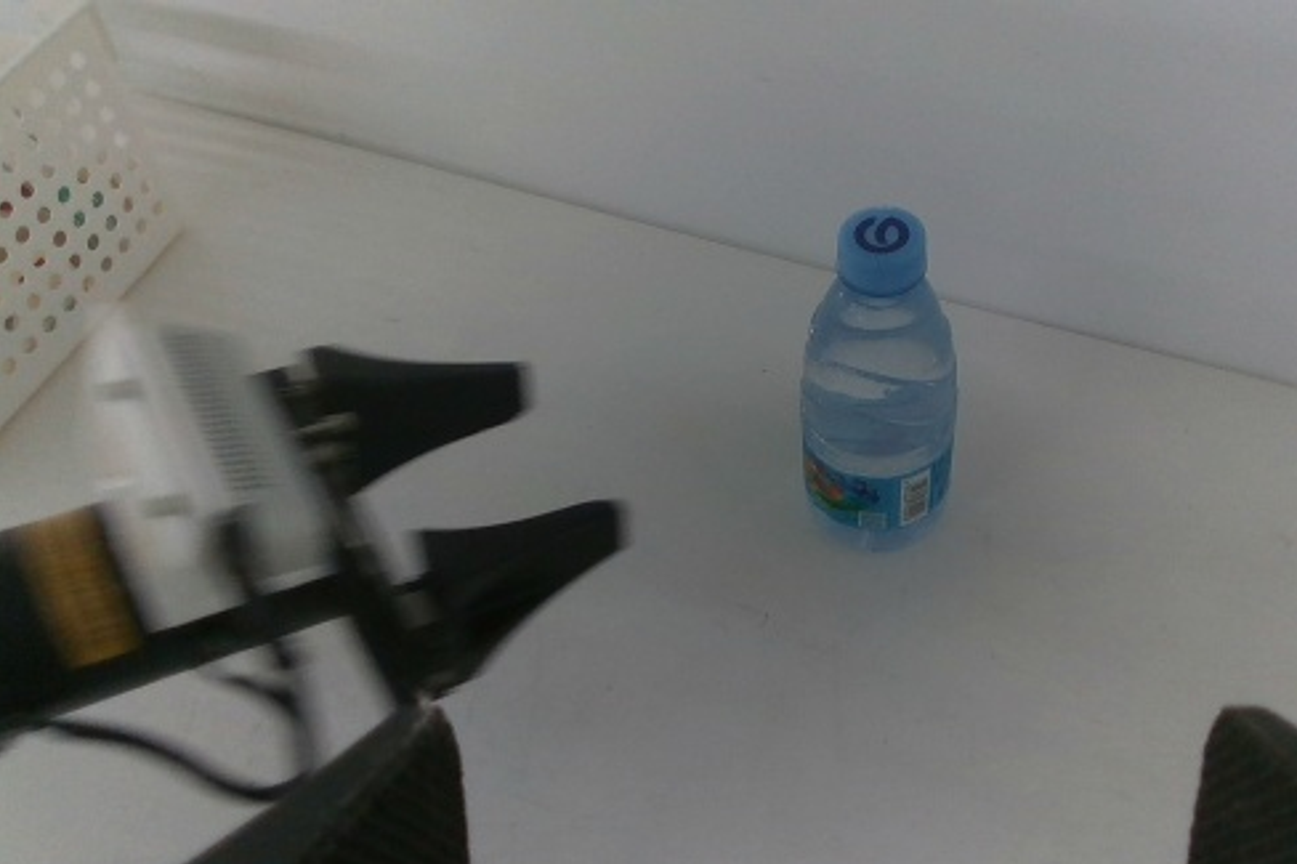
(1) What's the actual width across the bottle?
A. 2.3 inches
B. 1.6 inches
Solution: A. 2.3 inches
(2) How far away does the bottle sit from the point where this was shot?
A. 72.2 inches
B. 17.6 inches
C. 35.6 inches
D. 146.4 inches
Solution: B. 17.6 inches
